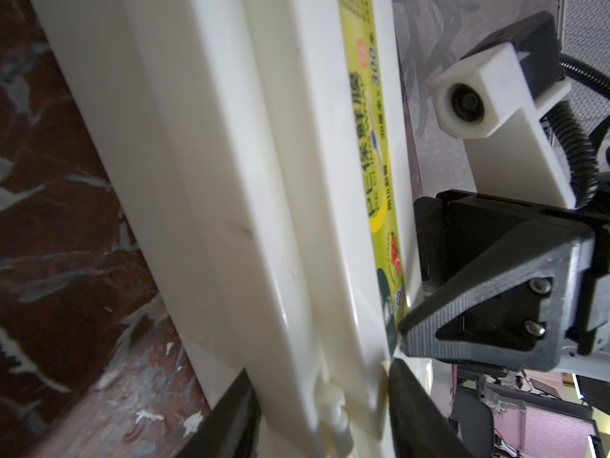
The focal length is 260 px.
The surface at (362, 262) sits 76 mm from the camera.
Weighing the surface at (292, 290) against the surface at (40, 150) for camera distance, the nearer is the surface at (292, 290).
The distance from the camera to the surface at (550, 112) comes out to 120 mm.
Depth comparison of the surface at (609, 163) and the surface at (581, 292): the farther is the surface at (609, 163).
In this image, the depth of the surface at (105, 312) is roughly 103 mm.
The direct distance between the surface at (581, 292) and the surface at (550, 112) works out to 83 mm.
